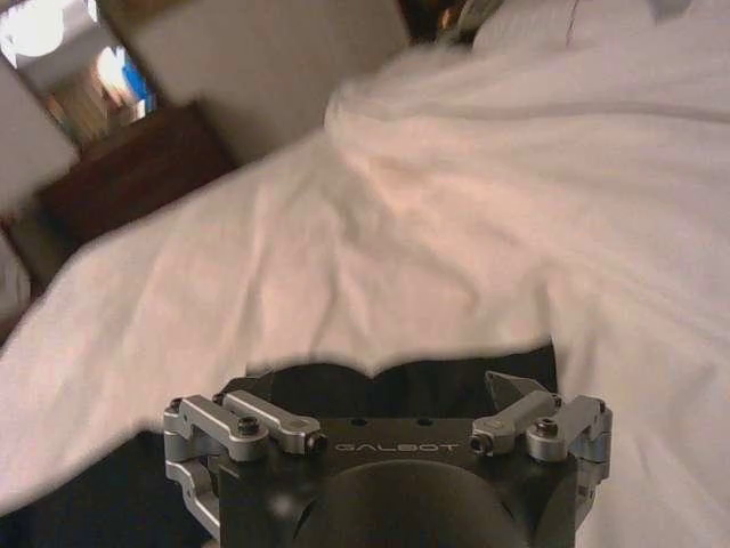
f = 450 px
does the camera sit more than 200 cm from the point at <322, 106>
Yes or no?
yes
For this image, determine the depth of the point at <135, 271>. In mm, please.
1086 mm
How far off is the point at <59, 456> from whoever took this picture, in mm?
582 mm
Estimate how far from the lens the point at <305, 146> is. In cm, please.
146.2 cm
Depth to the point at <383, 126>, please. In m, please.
0.895 m
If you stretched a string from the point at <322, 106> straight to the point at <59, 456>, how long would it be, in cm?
308.5 cm
